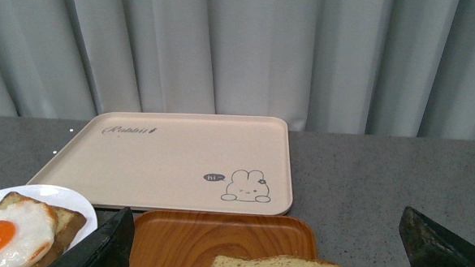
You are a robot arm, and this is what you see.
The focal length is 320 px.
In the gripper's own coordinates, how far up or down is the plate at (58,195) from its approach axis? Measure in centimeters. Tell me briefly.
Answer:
Go 19.7 centimeters down.
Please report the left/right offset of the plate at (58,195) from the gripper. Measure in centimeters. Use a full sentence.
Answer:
In the left-right direction, the plate at (58,195) is displaced from the claw by 23.5 centimeters left.
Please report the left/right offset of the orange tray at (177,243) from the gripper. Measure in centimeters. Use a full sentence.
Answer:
In the left-right direction, the orange tray at (177,243) is displaced from the claw by 7.6 centimeters left.
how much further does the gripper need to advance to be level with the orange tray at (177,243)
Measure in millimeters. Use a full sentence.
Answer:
Counting only the direction the gripper points, the orange tray at (177,243) is ahead of the jaw tips by 195 millimeters.
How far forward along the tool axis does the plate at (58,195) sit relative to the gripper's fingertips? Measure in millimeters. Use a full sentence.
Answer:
Ignoring sideways offset, the plate at (58,195) is ahead of the fingertips along the gripper's axis by 246 millimeters.
